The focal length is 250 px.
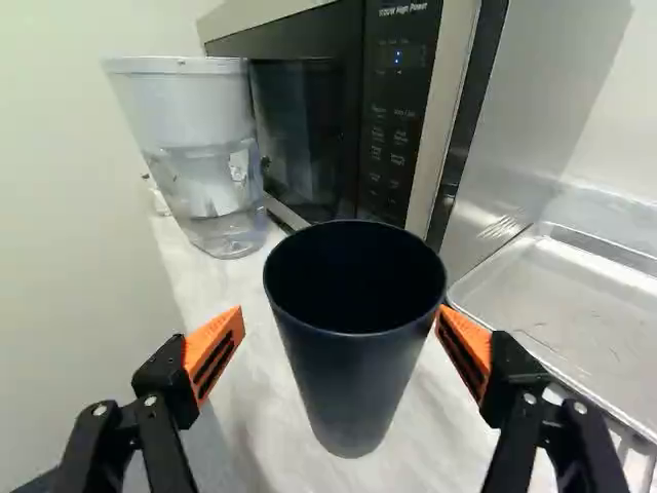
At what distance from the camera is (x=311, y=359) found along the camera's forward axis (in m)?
0.10

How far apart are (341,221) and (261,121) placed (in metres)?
0.29

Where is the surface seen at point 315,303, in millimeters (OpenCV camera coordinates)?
(-16, 34, 178)

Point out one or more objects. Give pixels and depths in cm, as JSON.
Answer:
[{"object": "desk", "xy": [247, 395], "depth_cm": 22.7}, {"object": "cup", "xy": [353, 349], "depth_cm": 9.0}, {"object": "tray", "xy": [585, 298], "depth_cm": 31.5}]

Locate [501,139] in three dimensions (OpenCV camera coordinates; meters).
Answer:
(0.133, -0.095, 0.196)

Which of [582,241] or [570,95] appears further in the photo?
[582,241]

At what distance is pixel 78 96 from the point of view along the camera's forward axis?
46.9 cm

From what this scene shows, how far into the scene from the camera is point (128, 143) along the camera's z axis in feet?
1.82

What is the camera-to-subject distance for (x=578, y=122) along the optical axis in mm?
312

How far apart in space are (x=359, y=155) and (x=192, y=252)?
33.3 centimetres

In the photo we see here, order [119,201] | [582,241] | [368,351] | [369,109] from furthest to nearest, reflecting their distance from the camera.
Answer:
[119,201], [582,241], [369,109], [368,351]

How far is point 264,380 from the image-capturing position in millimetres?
239

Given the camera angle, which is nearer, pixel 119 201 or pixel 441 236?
pixel 441 236

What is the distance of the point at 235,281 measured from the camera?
0.35 metres

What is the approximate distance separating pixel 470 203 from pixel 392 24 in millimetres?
148

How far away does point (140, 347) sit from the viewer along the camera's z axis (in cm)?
79.4

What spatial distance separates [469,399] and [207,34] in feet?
2.01

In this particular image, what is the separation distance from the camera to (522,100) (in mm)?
187
